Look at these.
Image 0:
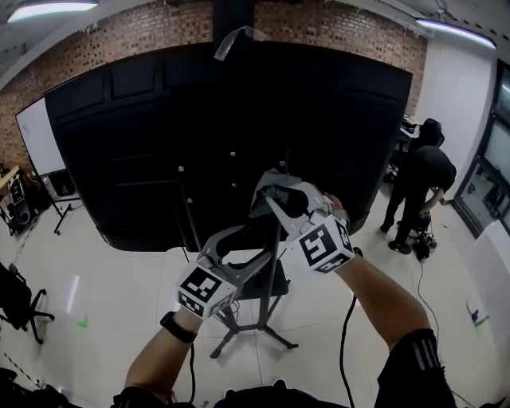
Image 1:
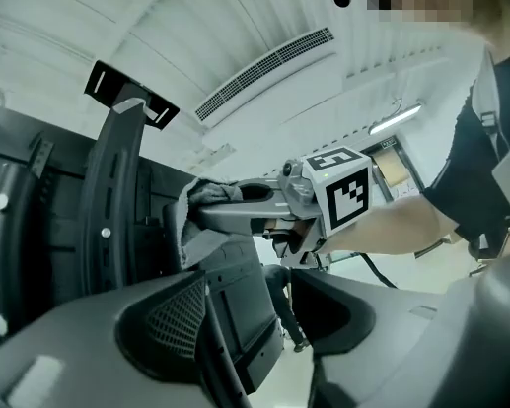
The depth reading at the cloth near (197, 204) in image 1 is 0.15 m.
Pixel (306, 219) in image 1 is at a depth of 0.15 m.
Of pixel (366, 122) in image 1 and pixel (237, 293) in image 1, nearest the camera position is pixel (237, 293) in image 1.
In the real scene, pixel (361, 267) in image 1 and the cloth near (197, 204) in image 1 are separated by 3.62 m, point to point.
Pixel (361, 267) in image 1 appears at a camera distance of 2.62 m.
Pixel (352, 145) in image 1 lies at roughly 2.88 m from the camera.
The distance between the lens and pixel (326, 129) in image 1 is 2.45 m.
